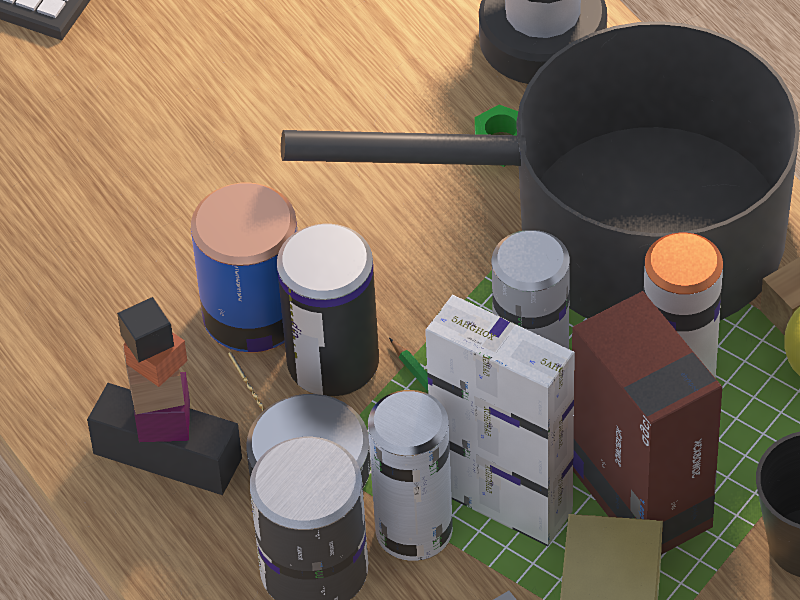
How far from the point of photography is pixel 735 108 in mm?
2507

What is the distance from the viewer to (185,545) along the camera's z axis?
234.8 centimetres

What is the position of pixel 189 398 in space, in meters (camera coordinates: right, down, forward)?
(-0.146, 0.068, 2.364)

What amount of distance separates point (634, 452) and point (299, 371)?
28.1 centimetres

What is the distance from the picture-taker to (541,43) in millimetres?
2572

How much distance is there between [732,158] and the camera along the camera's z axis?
2.536 m

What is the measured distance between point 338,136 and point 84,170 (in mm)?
258

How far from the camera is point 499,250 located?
2.325 meters

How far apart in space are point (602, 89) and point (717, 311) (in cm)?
24.8

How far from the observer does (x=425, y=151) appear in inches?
94.30

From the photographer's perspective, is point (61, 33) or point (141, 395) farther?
point (61, 33)

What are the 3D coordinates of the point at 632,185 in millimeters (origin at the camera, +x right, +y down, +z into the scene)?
(172, -85, 2524)

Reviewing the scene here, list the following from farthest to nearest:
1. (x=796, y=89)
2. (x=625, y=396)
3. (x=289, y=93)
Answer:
(x=796, y=89), (x=289, y=93), (x=625, y=396)

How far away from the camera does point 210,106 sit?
2.591 m

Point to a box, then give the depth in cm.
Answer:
(645,420), 220.1 cm

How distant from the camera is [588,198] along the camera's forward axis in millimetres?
2518

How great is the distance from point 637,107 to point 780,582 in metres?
0.413

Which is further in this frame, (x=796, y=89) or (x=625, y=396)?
(x=796, y=89)
